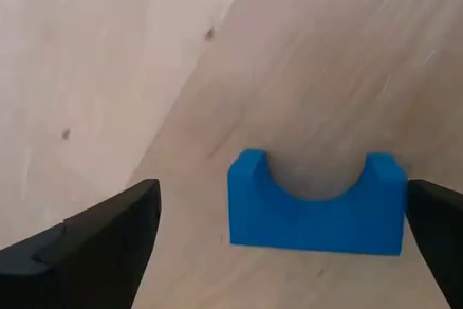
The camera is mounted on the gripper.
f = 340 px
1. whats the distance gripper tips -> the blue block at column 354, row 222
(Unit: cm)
2.9 centimeters.
